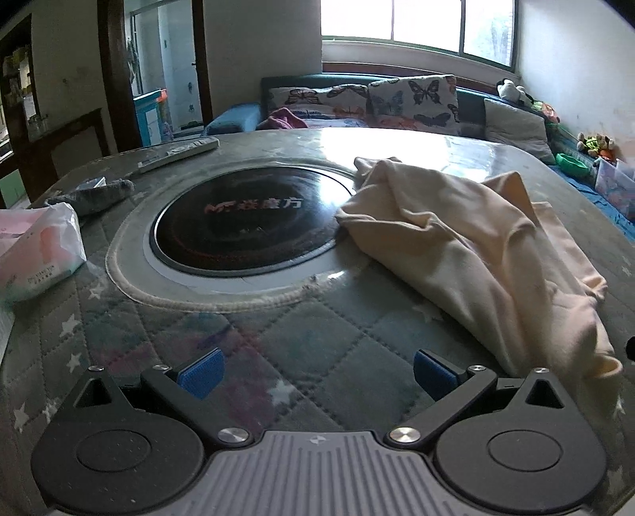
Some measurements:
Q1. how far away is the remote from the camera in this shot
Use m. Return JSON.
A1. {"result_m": 0.441}

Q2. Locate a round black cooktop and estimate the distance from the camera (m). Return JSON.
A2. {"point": [246, 222], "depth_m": 0.288}

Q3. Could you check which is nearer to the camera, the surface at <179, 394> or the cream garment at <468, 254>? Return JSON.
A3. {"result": "surface at <179, 394>"}

